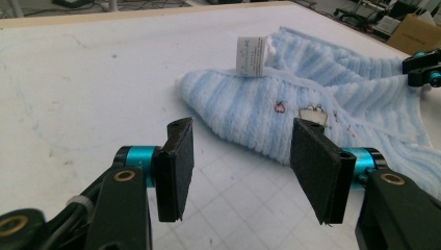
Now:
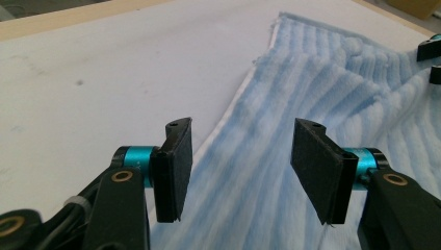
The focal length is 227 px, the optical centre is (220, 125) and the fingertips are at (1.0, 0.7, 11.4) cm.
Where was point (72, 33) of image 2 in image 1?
[110, 25]
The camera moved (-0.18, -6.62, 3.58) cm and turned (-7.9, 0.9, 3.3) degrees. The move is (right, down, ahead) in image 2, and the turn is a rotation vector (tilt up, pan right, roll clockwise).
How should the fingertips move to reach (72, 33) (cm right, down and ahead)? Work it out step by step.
In image 1: (110, 25)
Lens distortion: small
Without the rotation = (110, 25) rotated by (7.9, -0.9, -3.3) degrees = (90, -9)
Disparity in y = -9 - 33 = -42 px
Pixels from centre = -9 - 125 = -134 px
Depth = (focal length · move down - pixels from centre · move ahead) / disparity = (227 · (-6.62) - (-134) · 3.58) / (-42) = (-1502.74 - (-479.72)) / (-42) = -1023.02 / (-42) = 24.4 cm
Right of the camera ≈ -16.2 cm
Down from the camera ≈ -9.9 cm
Offset = (right, down, depth) - fingertips = (-16.2, -9.9, 24.4) - (1.0, 0.7, 11.4) = (-17.2, -10.6, 13.0) cm
Is that point where the fingertips would close? no
